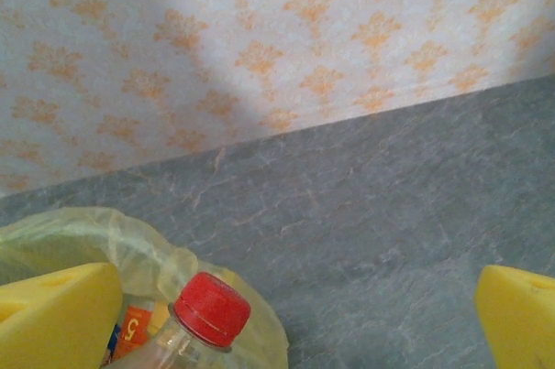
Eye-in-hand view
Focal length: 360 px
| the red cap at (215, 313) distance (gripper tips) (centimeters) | 8 |
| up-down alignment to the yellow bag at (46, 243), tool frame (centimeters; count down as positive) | 7 |
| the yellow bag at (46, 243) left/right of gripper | left |
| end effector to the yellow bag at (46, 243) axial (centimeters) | 10 |
